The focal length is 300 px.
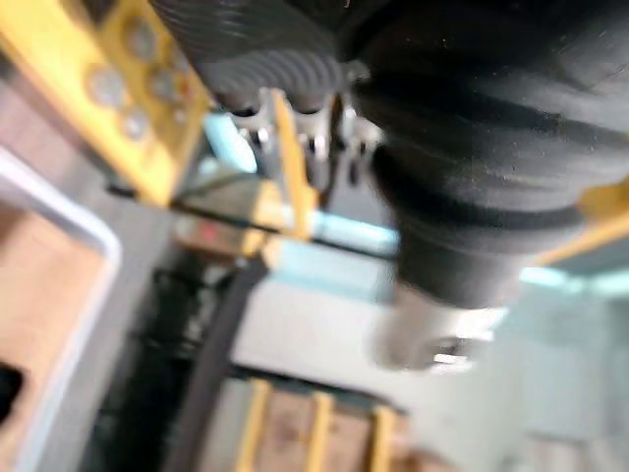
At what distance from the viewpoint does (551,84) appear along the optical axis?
0.06 m

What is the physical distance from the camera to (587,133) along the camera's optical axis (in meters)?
0.07

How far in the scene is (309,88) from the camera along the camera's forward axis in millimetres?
86

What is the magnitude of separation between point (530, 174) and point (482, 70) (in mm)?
33

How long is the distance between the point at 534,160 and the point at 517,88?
18 mm

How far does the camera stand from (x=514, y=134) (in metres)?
0.07

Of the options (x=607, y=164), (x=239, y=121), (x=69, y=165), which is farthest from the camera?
(x=69, y=165)

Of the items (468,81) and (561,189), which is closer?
(468,81)

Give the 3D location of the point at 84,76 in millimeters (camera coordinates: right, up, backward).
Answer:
(-471, 335, -581)

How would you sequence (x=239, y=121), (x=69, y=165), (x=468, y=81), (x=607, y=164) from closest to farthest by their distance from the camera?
1. (x=468, y=81)
2. (x=607, y=164)
3. (x=239, y=121)
4. (x=69, y=165)

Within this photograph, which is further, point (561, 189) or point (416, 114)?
point (561, 189)

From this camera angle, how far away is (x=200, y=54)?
0.08 metres

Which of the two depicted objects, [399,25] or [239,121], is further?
[239,121]

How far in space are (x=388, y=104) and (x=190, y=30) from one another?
5.7 cm

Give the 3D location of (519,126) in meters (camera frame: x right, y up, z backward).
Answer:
(0.044, 0.027, -0.066)

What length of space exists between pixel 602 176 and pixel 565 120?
2.9 cm

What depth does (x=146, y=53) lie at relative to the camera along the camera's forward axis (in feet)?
2.33

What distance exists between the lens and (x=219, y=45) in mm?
75

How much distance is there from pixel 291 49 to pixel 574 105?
6.8cm

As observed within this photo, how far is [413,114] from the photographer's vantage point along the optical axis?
6.5 centimetres

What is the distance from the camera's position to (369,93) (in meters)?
0.07

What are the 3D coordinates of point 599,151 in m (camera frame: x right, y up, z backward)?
(0.071, 0.024, -0.075)
